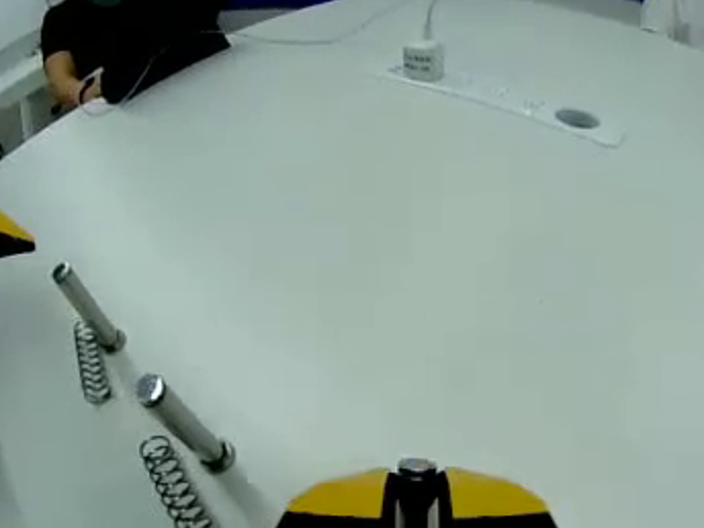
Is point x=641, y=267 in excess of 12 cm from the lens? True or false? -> True
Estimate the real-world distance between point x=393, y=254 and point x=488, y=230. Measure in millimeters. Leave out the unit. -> 58
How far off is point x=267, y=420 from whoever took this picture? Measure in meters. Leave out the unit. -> 0.176
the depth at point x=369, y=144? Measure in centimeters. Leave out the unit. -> 33.2
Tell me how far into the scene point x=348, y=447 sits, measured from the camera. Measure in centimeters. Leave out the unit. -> 16.2
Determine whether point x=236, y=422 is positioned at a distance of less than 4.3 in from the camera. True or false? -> False
